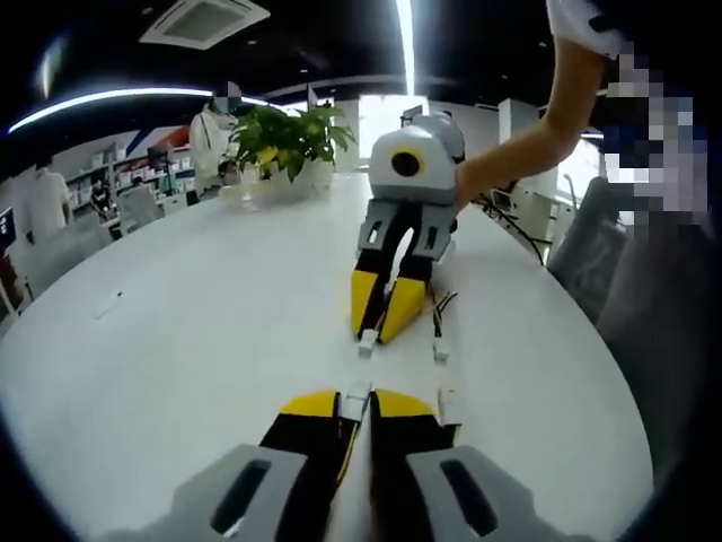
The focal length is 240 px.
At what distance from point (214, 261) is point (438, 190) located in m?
0.301

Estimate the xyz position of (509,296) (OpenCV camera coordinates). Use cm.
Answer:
(15.8, 1.7, 21.2)

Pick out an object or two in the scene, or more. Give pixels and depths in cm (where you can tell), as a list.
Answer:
- table (181, 339): 15.5 cm
- potted plant (287, 141): 54.6 cm
- loose cable (439, 328)
- small white connector (368, 346): 15.3 cm

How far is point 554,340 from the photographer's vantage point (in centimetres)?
14.8

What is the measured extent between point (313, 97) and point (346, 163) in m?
3.116

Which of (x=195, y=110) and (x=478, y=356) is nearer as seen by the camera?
(x=478, y=356)

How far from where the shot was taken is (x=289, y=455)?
0.055m

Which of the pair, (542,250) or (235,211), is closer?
(235,211)

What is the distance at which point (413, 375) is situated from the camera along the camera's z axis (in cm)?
13.7

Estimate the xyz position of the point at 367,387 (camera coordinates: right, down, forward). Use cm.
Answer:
(0.5, 5.9, 12.1)

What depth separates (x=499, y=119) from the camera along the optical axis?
3.734 m

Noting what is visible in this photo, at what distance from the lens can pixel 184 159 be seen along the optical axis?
146.47 inches

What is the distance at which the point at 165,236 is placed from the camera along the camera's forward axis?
1.495 ft

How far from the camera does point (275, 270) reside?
0.875 feet

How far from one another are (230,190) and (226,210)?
6.7 centimetres

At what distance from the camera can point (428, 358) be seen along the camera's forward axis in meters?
0.149

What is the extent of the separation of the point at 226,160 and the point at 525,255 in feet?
4.652
